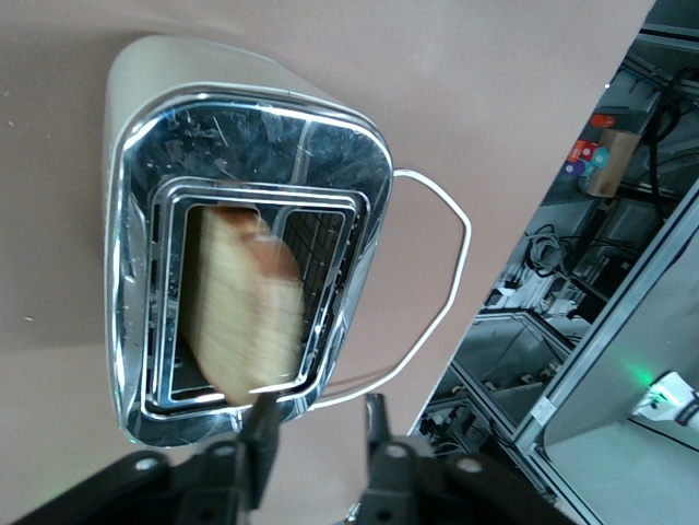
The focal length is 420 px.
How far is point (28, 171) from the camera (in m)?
0.32
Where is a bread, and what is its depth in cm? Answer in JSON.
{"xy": [246, 317], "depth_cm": 21.5}
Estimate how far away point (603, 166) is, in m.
1.66
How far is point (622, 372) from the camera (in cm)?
131.1
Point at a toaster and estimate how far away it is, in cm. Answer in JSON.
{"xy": [218, 120], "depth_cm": 19.1}
